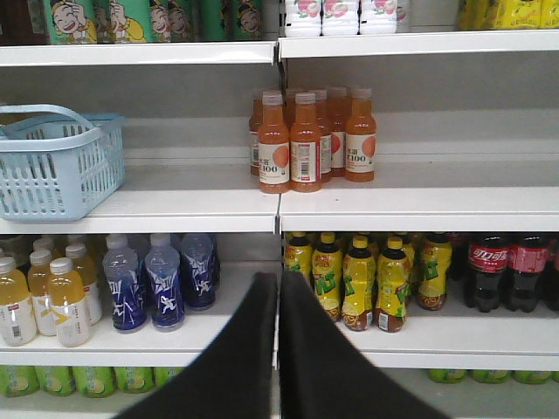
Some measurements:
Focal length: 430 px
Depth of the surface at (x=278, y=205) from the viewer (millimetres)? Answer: Approx. 826 mm
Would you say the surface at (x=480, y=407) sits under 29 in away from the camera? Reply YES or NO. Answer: NO
